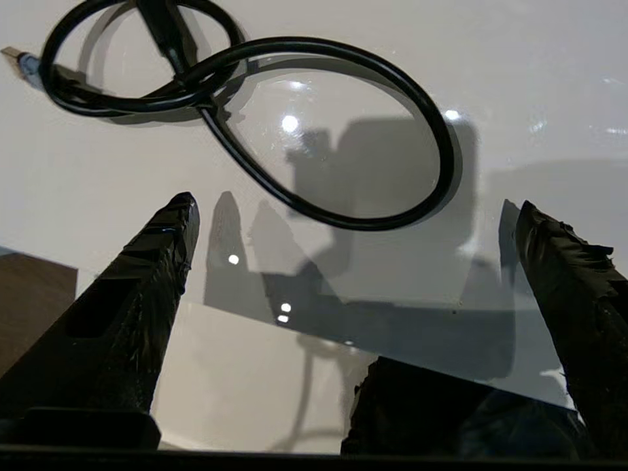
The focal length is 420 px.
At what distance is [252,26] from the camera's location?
14.2 cm

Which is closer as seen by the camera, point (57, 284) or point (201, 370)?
point (201, 370)

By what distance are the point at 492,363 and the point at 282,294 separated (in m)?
0.076

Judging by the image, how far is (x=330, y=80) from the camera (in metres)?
0.139

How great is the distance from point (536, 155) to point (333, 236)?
69 millimetres

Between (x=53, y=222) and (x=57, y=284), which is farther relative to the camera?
(x=57, y=284)

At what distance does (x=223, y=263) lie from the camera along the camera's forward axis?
155 millimetres

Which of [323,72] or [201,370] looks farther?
[201,370]

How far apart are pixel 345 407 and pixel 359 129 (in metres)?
0.220

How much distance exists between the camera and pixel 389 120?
0.137m

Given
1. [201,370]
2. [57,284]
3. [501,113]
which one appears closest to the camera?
[501,113]

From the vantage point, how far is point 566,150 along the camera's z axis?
0.417 feet

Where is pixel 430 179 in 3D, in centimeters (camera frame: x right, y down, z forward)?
(3.8, -1.8, 13.7)

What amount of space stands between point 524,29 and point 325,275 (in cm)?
9.9

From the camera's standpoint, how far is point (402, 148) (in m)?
0.138

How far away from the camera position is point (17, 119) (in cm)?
16.6

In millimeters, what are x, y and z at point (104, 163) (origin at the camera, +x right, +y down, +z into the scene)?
(-79, -28, 160)

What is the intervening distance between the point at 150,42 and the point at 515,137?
0.425 ft

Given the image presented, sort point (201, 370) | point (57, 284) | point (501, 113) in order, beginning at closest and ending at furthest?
point (501, 113) < point (201, 370) < point (57, 284)

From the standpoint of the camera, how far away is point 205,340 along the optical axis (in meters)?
0.313

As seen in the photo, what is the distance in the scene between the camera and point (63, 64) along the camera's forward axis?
158 mm

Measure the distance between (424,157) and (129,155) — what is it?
10.7 cm

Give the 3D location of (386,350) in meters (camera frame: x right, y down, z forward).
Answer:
(0.025, 0.040, 0.147)
